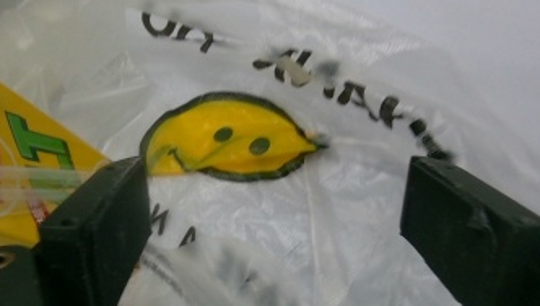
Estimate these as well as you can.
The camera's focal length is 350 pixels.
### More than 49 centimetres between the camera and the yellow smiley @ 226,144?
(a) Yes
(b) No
b

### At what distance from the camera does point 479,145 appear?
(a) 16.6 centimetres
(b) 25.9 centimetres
a

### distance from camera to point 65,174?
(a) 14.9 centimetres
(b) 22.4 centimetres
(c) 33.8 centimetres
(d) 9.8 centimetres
a

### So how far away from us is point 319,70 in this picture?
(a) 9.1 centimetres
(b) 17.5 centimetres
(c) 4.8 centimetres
b

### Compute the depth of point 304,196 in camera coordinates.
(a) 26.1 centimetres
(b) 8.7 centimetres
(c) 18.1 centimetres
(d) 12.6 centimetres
c

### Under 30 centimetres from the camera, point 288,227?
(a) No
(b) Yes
b

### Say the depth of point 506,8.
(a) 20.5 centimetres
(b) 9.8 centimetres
a

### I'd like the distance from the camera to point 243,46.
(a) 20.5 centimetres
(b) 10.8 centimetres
a

